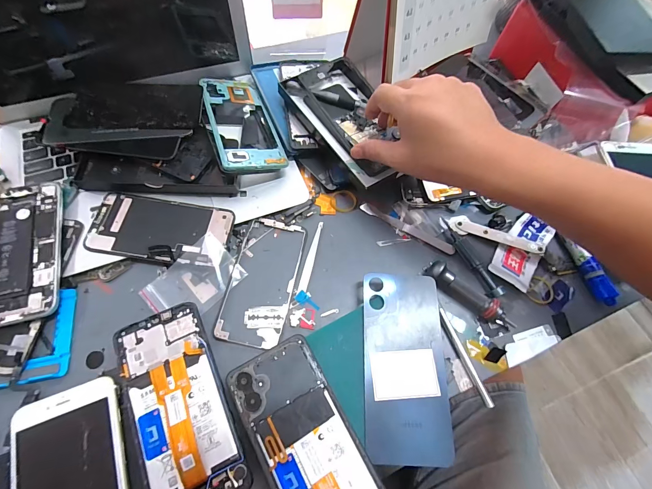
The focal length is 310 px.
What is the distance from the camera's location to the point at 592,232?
26.5cm

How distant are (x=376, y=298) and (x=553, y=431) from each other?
102.4 cm

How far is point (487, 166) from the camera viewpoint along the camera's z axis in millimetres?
251

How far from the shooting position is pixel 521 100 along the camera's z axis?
1.411 feet

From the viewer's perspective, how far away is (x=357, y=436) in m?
0.259

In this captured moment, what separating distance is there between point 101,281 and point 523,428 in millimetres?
610

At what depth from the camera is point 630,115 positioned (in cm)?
37.0

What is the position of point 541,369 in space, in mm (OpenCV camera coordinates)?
(726, 421, 1050)

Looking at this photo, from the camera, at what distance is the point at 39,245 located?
30.9 centimetres

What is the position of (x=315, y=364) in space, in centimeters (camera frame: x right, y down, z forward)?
(-1.0, 10.9, 27.9)

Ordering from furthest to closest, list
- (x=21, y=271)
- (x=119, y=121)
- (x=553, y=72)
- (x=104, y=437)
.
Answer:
1. (x=553, y=72)
2. (x=119, y=121)
3. (x=21, y=271)
4. (x=104, y=437)

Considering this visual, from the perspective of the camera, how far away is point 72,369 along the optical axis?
0.925ft

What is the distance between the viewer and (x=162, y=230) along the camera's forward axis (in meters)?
0.332

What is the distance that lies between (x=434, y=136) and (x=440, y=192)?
5.04 inches

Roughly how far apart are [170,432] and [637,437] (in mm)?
1328

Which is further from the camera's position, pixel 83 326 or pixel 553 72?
pixel 553 72

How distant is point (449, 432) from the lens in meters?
0.264

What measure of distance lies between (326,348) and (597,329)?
125.1 cm

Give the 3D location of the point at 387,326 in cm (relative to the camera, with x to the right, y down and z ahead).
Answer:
(5.9, 8.0, 30.1)

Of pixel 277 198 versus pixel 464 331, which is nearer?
pixel 464 331

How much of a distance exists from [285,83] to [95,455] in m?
0.426

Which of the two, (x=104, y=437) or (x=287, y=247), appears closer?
(x=104, y=437)

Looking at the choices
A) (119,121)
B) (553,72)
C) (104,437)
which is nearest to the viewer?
(104,437)
